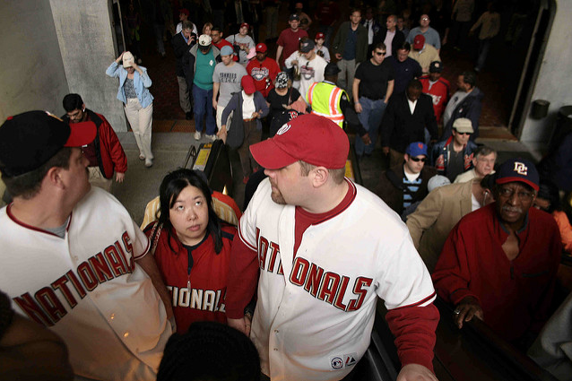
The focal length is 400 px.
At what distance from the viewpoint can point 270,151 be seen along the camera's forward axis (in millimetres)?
1929

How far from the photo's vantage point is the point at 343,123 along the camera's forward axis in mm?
6478

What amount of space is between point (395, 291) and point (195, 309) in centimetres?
149

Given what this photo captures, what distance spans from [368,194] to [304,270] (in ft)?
1.69

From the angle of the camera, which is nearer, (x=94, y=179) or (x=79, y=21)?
(x=94, y=179)

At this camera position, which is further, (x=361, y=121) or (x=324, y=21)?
(x=324, y=21)

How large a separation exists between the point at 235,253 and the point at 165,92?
31.4 feet

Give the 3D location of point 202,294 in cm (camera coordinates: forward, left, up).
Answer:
(279, 58, -72)

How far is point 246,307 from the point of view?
2646 mm

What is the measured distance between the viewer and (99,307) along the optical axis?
2154 mm

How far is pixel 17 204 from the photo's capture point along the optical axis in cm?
192

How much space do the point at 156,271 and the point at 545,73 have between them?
28.7 feet

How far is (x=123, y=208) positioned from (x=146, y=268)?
1.61 ft

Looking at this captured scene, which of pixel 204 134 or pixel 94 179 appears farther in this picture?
pixel 204 134

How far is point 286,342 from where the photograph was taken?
223 centimetres

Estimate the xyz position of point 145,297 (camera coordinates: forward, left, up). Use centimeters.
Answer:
(235, 81, -62)

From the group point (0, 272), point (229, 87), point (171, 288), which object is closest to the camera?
point (0, 272)

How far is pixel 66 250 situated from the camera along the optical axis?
6.60ft

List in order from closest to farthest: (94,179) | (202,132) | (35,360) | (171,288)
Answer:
(35,360) < (171,288) < (94,179) < (202,132)

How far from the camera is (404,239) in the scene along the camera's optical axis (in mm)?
1914

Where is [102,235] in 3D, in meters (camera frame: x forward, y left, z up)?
(2.18, 0.99, -0.24)

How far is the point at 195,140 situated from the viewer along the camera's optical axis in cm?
871

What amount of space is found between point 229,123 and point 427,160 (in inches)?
128
